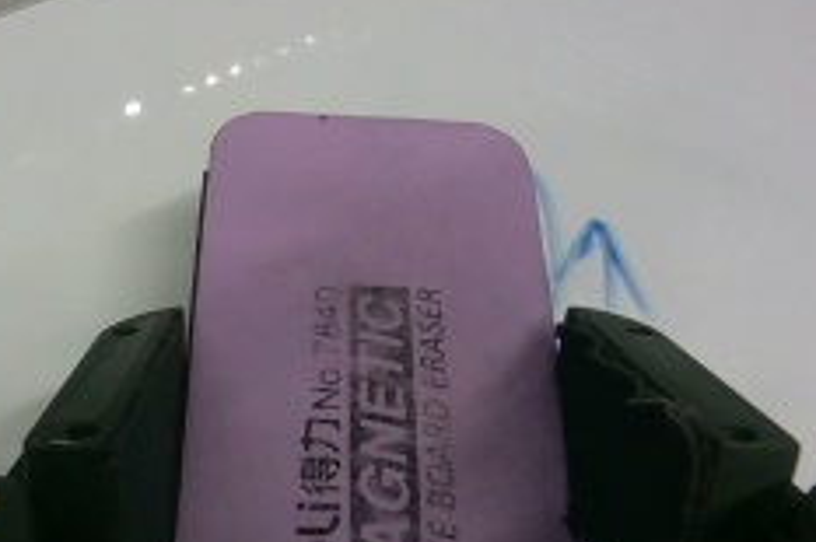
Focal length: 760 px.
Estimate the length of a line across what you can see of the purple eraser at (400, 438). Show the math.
Physical span ≈ 4.3 cm
Edge pixels: (187, 438), (562, 438)
Span in pixels = 562 − 187 = 375 px
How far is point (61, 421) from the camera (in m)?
0.072
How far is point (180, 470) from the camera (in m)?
0.087
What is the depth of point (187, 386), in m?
0.089
